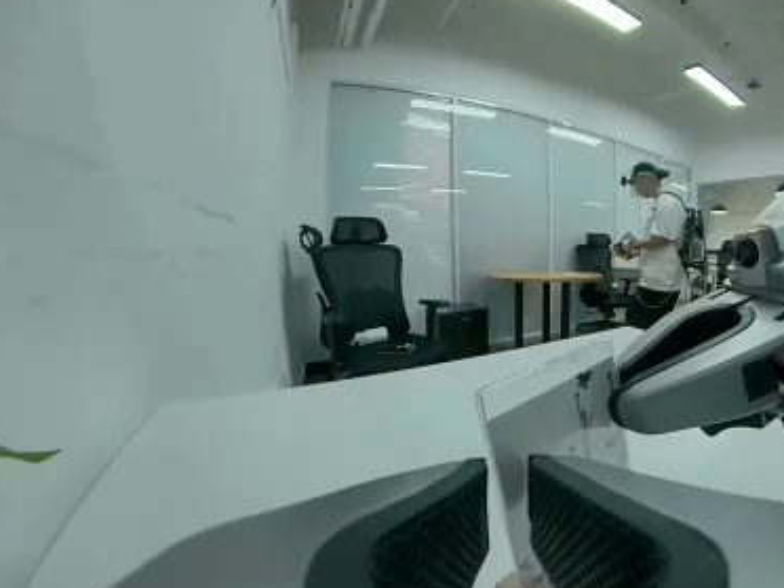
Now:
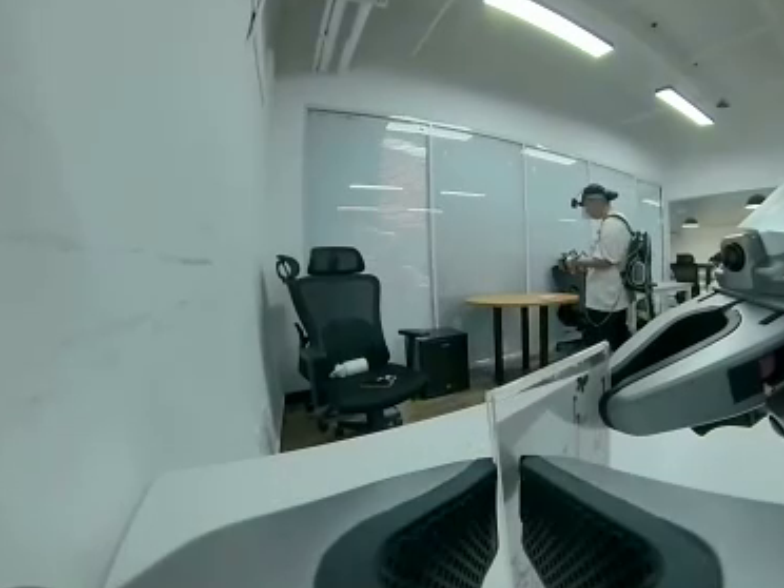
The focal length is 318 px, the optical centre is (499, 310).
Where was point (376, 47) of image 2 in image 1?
[400, 21]
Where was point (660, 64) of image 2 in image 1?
[689, 41]
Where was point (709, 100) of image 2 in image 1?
[740, 80]
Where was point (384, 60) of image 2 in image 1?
[408, 34]
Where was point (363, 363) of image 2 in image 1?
[383, 332]
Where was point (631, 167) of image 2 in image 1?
[659, 148]
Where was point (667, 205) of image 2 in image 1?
[695, 189]
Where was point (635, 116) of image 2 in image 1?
[663, 96]
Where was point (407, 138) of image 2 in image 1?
[431, 115]
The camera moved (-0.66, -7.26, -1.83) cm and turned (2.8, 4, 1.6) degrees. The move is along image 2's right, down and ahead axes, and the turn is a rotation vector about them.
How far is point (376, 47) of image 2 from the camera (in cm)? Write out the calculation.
Match in image 1: (400, 21)
Lens distortion: too large to triangulate
Depth: about 219.7 cm
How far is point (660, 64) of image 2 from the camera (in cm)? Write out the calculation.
Match in image 1: (689, 41)
Lens distortion: too large to triangulate
Depth: about 303.5 cm
